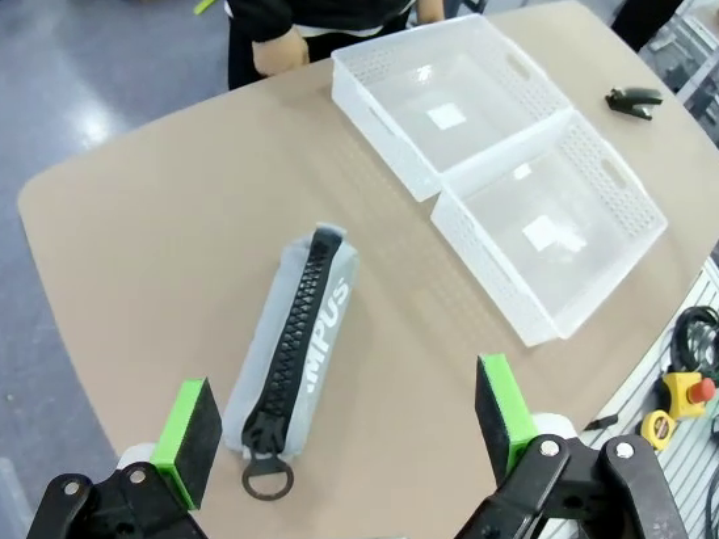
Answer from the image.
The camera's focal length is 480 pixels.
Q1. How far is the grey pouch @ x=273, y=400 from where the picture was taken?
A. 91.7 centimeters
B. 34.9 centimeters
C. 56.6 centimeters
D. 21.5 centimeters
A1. B. 34.9 centimeters

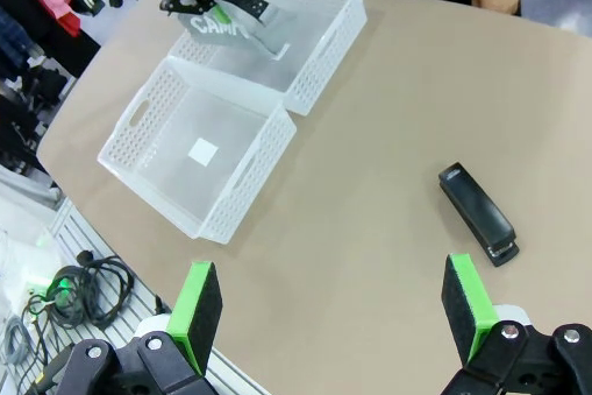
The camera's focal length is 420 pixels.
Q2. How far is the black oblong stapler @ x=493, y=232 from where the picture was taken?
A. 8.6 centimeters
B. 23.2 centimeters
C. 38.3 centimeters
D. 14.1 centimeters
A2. C. 38.3 centimeters

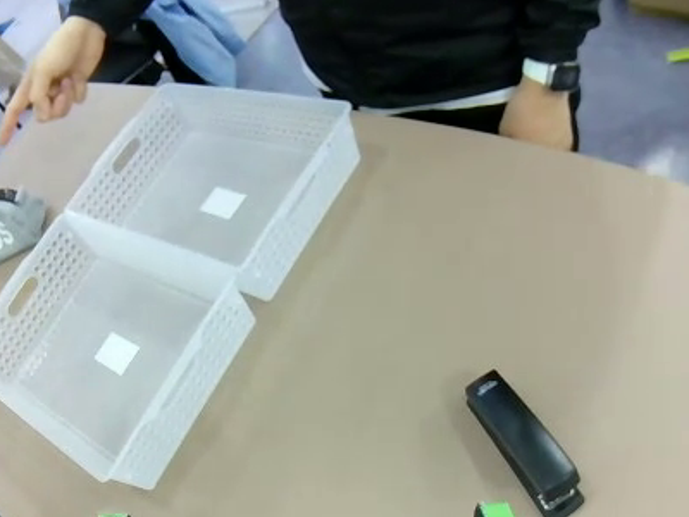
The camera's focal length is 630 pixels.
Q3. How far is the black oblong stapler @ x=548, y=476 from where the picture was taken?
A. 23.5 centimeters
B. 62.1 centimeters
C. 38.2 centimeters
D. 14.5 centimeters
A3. C. 38.2 centimeters

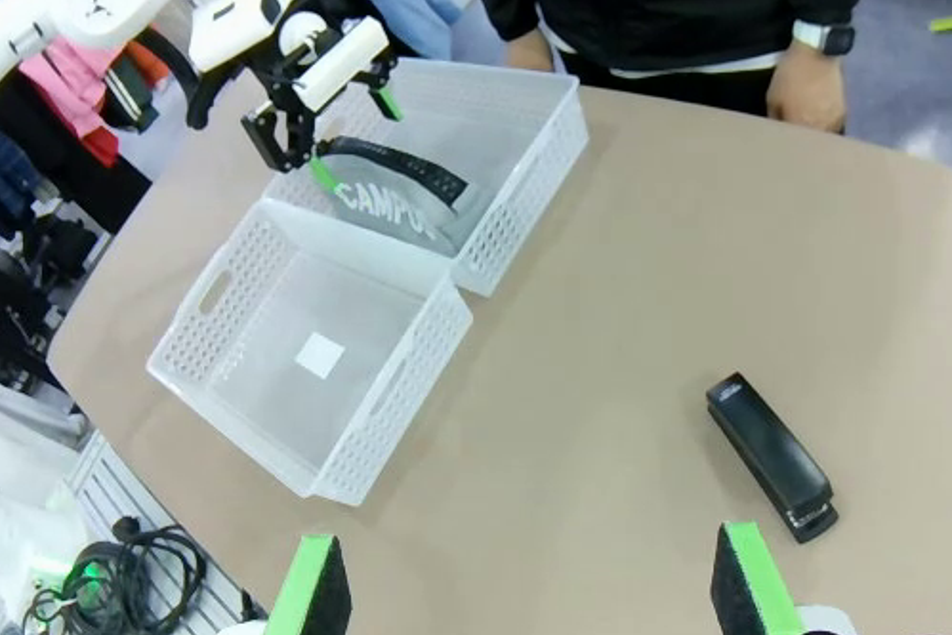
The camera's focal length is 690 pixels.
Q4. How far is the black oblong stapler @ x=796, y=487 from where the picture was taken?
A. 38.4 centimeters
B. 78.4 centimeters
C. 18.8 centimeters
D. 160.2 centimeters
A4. A. 38.4 centimeters

